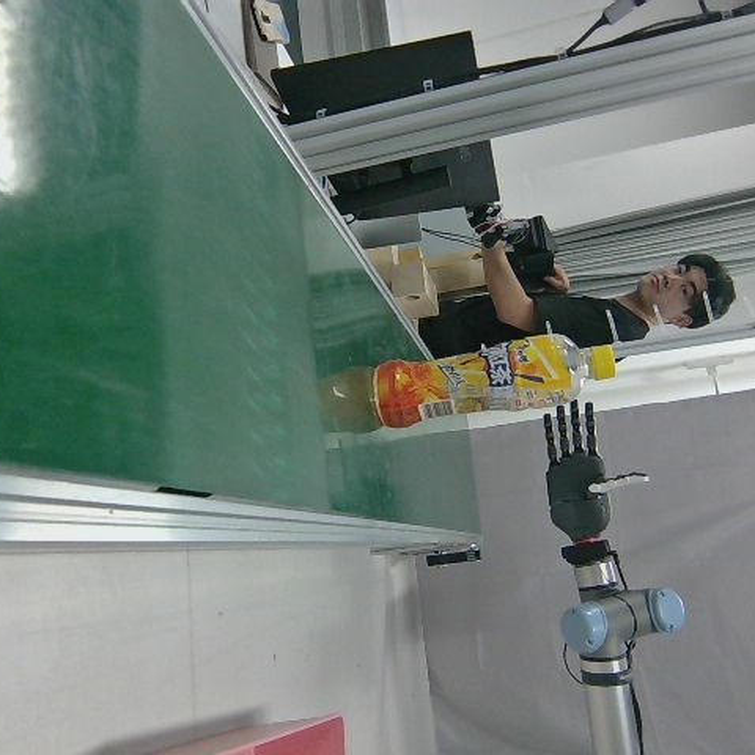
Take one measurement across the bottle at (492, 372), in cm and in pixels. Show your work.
Real size ≈ 6.4 cm
Opposite edges: (489, 347), (498, 409)
Size in pixels = √((498 - 489)² + (409 - 347)²) = 63 px
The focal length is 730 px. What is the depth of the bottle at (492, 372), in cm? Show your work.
Depth = focal length × real size / size in pixels = 730 × 6.4 / 63 = 74.2 cm
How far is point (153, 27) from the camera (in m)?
0.321
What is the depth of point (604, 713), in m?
1.165
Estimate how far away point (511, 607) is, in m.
1.687
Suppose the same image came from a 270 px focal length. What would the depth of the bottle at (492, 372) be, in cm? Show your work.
Depth = focal length × real size / size in pixels = 270 × 6.4 / 63 = 27.4 cm
